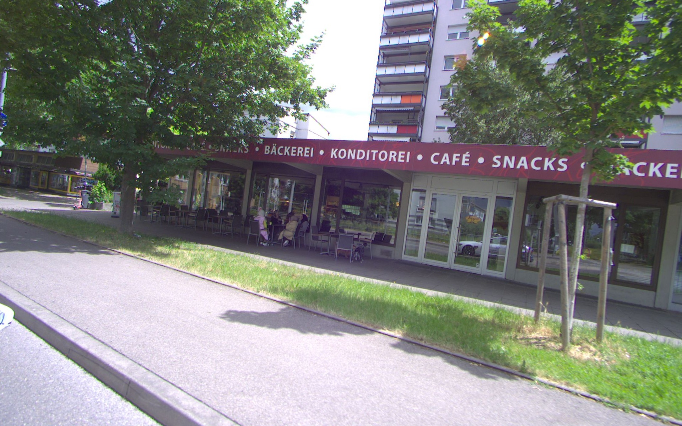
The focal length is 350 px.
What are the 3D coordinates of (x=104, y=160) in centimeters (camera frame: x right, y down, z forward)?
(-612, -153, 903)

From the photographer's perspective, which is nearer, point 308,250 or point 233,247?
point 233,247

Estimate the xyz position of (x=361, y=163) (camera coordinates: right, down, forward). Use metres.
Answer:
(0.55, -1.64, 10.14)

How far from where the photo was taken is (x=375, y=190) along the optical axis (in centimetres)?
1882

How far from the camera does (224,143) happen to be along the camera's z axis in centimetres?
1081

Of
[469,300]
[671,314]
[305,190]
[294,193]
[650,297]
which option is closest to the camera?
[469,300]

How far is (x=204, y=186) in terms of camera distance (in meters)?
19.9

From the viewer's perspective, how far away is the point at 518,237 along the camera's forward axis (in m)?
10.8

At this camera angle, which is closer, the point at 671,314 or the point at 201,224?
the point at 671,314

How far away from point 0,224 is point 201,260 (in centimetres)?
738

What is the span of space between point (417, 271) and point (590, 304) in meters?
4.42

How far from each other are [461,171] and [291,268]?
4.91 metres

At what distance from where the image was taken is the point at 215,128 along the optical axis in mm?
9016

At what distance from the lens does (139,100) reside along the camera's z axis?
25.5 ft

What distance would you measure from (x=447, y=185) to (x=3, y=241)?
11742 mm

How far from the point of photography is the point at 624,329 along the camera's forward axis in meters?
6.53

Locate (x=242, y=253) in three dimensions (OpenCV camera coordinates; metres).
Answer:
(-2.98, 0.89, 10.42)

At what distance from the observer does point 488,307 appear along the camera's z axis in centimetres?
665

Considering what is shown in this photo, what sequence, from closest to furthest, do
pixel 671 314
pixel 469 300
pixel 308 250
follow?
pixel 469 300
pixel 671 314
pixel 308 250

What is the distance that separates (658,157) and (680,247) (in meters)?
3.56

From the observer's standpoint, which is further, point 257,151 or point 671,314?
point 257,151

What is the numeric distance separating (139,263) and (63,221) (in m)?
7.75

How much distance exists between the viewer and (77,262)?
6.32 m
